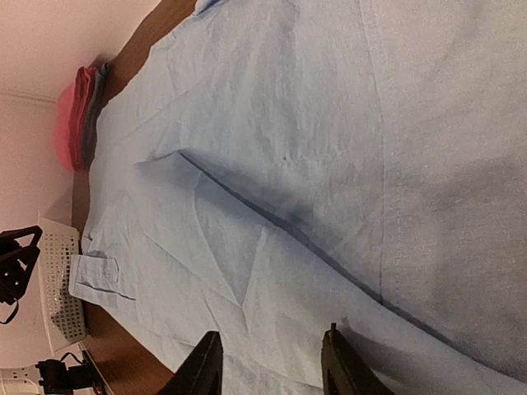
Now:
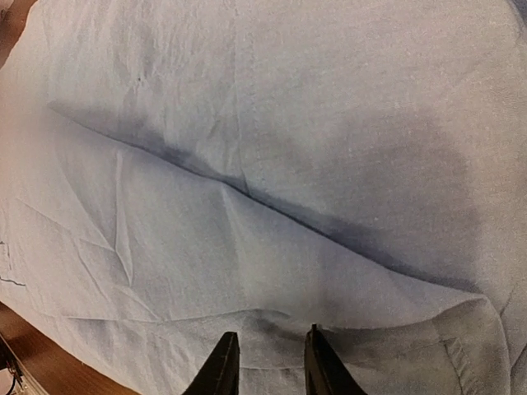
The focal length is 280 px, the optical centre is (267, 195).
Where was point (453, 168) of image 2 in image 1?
out of view
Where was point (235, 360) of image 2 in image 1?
on the gripper
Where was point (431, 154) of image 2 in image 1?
out of view
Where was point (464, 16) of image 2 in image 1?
out of view
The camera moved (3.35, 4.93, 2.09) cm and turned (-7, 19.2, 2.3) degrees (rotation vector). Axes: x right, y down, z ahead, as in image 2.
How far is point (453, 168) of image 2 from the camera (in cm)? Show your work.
In image 1: out of view, so can't triangulate
Depth by eye ≈ 7.1 cm
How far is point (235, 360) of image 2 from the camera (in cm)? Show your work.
In image 1: it moves with the camera, so can't triangulate
Depth by eye ≈ 8.4 cm
